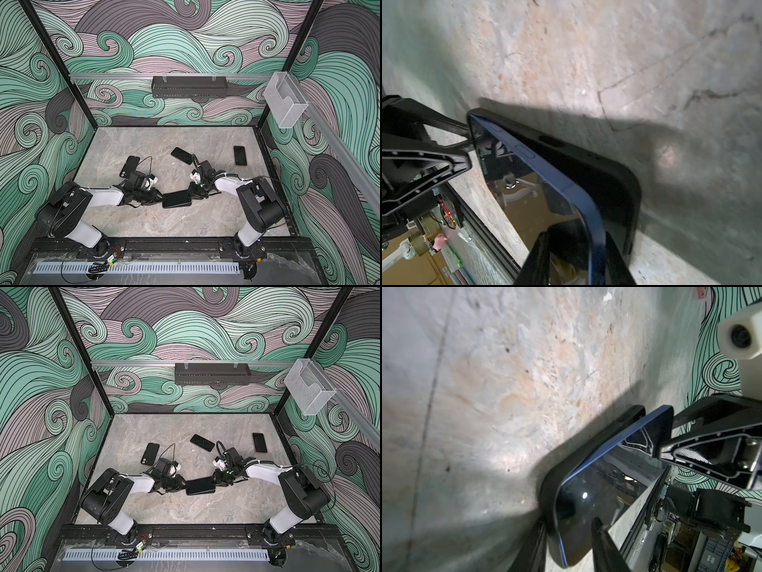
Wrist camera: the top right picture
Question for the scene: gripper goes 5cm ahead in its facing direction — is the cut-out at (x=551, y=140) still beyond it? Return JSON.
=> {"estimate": false}
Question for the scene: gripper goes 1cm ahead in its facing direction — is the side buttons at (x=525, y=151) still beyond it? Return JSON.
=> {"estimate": true}
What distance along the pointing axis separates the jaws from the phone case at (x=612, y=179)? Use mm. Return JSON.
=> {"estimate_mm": 7}
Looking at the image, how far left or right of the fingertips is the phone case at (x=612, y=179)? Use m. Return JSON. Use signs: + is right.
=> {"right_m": 0.019}
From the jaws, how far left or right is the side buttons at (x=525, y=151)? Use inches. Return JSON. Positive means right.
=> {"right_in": -0.9}
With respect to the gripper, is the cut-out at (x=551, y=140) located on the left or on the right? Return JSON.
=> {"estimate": "left"}
